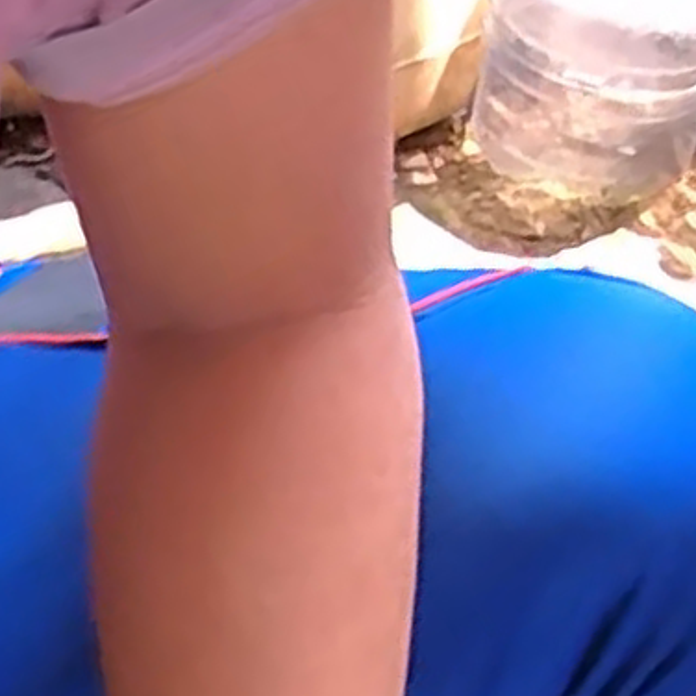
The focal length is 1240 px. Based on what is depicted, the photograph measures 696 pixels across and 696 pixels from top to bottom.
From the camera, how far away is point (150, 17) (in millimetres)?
248

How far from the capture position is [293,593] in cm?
30.8

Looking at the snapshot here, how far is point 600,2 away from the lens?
3.881 feet

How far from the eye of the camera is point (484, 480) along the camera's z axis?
39.0 cm

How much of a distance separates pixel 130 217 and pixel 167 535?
82 mm

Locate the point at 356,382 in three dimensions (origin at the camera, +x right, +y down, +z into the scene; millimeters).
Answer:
(2, 9, 322)

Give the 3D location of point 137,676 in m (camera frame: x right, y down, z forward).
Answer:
(-0.055, 0.086, 0.331)

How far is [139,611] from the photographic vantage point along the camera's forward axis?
13.01 inches

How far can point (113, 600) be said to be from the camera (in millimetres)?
340

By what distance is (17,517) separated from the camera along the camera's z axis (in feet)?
1.449

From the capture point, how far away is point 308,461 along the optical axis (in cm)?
30.8

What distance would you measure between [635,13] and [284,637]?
1008 mm

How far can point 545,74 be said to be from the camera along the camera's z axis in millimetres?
1282

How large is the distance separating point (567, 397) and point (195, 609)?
13.8cm

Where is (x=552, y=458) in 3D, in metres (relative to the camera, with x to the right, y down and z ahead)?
(0.064, 0.034, 0.384)

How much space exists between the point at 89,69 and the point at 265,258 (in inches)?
2.39
